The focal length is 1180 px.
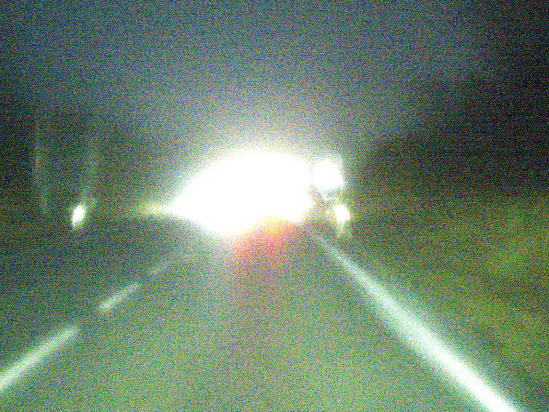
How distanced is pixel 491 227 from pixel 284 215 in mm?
18089

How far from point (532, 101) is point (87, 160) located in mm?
25580

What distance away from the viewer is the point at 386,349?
11.2m

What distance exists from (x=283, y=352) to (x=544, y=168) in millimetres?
21468

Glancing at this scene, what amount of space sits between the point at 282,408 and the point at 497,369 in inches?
97.1

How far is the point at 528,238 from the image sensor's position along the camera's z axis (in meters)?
27.4

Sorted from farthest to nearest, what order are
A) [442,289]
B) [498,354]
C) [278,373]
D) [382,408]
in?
[442,289]
[498,354]
[278,373]
[382,408]

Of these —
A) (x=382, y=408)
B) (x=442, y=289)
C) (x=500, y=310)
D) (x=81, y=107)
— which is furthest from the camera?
(x=81, y=107)

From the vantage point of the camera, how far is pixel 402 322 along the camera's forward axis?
44.2ft

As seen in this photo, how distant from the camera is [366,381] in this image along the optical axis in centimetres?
952

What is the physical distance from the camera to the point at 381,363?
10.3 metres

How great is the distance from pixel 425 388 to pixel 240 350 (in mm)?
2451

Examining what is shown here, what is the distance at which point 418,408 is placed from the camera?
27.0ft

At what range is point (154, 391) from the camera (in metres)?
8.83

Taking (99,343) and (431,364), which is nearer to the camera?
(431,364)

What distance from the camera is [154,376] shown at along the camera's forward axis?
9259 mm

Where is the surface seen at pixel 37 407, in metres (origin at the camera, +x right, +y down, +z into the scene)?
(-1.65, 1.39, 8.18)

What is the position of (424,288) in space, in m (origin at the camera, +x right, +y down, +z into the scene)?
(2.32, 1.27, 18.17)

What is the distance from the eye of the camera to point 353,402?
853cm

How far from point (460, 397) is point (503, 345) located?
3353mm

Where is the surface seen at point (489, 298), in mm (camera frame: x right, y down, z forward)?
(3186, 1356, 17411)

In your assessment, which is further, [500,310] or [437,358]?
[500,310]

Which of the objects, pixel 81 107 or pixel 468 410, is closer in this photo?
pixel 468 410
